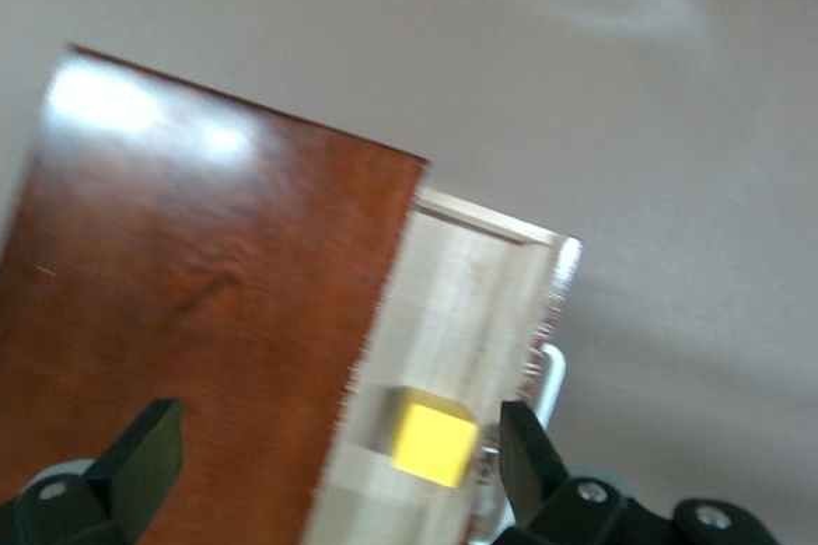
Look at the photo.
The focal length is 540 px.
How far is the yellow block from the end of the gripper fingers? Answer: 10.2 inches
